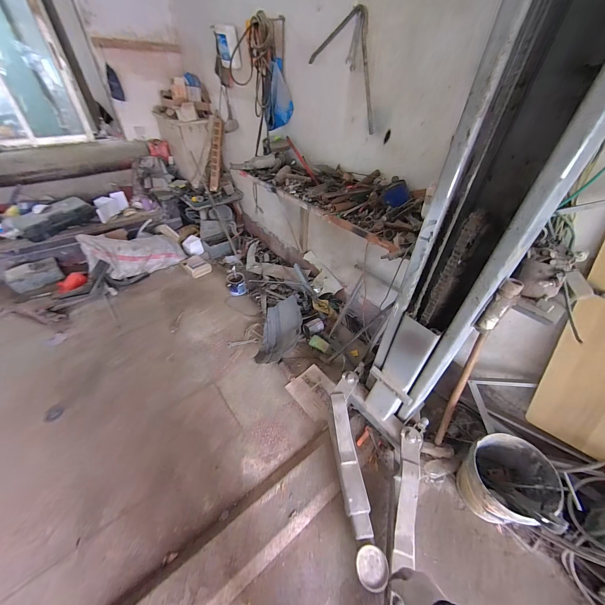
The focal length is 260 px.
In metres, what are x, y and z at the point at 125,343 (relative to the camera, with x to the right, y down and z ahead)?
(-1.316, 0.307, 1.933)

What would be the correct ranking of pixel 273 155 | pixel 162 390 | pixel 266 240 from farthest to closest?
1. pixel 266 240
2. pixel 273 155
3. pixel 162 390

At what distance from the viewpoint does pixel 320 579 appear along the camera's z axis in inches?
42.32

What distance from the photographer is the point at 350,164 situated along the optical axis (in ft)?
5.274

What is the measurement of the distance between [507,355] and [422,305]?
2.193ft

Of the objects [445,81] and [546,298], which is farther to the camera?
[445,81]

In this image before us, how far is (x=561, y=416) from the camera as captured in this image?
110.6cm

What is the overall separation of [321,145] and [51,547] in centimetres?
251.8

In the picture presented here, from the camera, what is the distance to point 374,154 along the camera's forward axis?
4.796 ft

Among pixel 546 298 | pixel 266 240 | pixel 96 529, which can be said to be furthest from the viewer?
pixel 266 240

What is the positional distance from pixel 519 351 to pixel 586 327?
279 mm

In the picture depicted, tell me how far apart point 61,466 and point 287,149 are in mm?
2359

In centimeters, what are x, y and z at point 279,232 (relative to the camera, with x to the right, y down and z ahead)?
(-22.9, -69.8, 258.5)

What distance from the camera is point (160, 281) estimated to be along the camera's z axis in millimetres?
2445

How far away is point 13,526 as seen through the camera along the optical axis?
3.913 feet

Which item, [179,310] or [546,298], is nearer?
[546,298]

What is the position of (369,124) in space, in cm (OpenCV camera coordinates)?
(36.5, -96.7, 140.9)

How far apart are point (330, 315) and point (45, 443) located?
191.5 centimetres

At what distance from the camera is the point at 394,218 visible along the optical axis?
1.224m

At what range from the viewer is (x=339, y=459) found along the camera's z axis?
1295 mm

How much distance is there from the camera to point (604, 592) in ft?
3.298

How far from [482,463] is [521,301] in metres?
0.885

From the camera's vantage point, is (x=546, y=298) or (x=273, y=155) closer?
(x=546, y=298)
